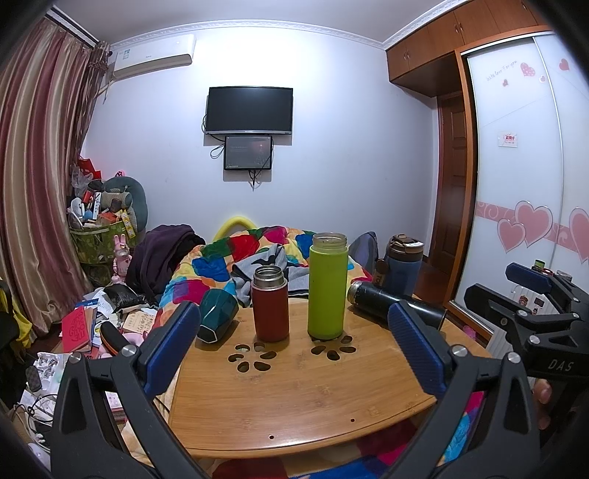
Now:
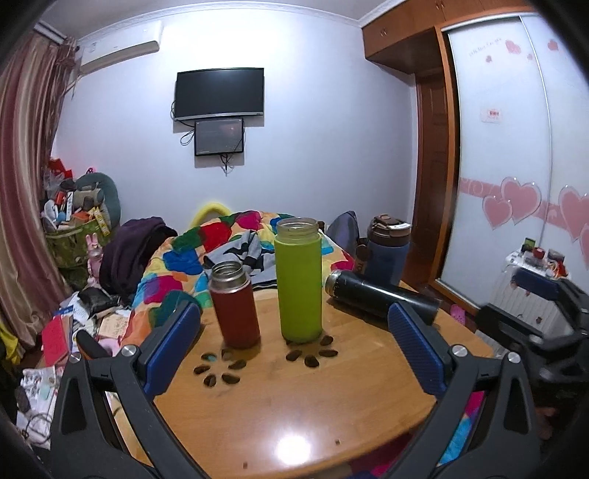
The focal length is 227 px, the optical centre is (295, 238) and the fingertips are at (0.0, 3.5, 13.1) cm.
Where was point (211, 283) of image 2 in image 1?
[252, 283]
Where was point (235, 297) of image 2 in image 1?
[273, 296]
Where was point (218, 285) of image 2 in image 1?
[260, 284]
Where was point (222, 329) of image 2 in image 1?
[256, 324]
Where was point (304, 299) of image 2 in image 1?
[330, 303]
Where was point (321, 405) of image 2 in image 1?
[340, 391]
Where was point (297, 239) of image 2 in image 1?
[329, 249]
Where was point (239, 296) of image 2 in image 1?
[276, 294]
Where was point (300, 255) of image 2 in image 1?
[331, 264]
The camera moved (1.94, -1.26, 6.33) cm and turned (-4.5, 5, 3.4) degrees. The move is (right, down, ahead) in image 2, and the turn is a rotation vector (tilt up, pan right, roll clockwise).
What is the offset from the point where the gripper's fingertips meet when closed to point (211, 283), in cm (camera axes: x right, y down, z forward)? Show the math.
Same point in image 1: (252, 283)
Lens distortion: too large to triangulate
Depth by eye ≈ 28.6 cm
Right of the camera ≈ -11.3 cm
Down from the camera ≈ 6.0 cm
From the fingertips = (right, down, depth) - fingertips = (-11.3, 6.0, 28.6) - (0.0, 3.5, 13.1) = (-11.3, 2.5, 15.5) cm
Between the fingers? no
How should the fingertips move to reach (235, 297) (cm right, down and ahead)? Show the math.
Same point in image 1: (273, 296)
Lens distortion: too large to triangulate
Depth by eye ≈ 28.0 cm
Right of the camera ≈ -7.7 cm
Down from the camera ≈ 7.7 cm
From the fingertips = (right, down, depth) - fingertips = (-7.7, 7.7, 28.0) - (0.0, 3.5, 13.1) = (-7.7, 4.2, 14.9) cm
Between the fingers? no
